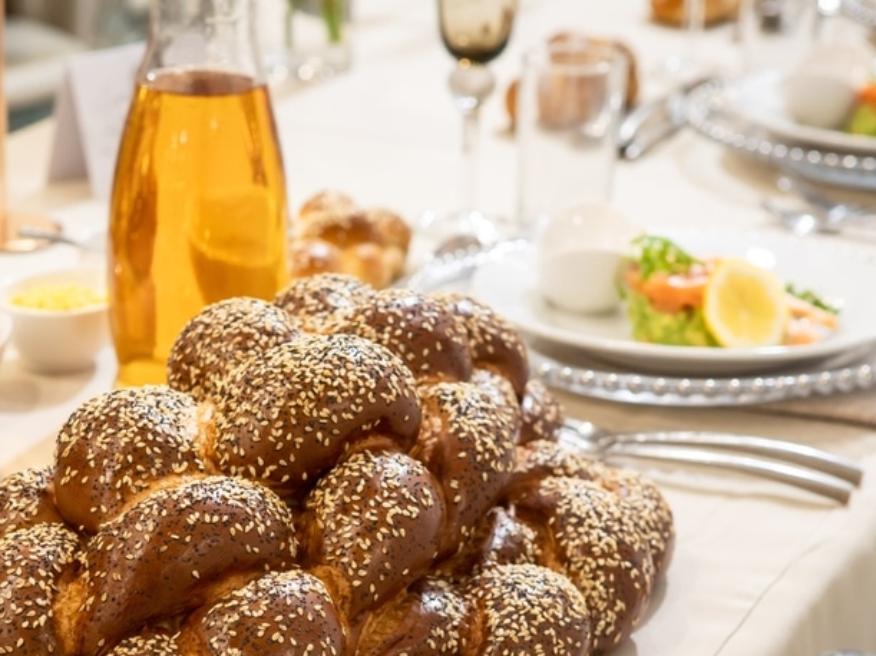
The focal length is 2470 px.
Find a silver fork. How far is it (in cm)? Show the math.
Position in the image: (724, 456)
Edge pixels: (558, 433), (859, 476)
Apparent size = sqrt((859 - 558)^2 + (476 - 433)^2) = 304 px
Real size: about 16.1 cm
Distance from the camera = focal length * real size / apparent size = 2470 * 16.1 / 304 = 130.8 cm
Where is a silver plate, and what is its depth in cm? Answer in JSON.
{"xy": [723, 387], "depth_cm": 134.2}
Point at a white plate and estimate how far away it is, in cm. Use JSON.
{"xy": [780, 255], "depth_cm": 151.8}
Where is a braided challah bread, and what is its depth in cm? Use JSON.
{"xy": [287, 562], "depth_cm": 104.2}
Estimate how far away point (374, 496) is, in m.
1.05
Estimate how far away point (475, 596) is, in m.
1.09
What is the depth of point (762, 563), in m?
1.22
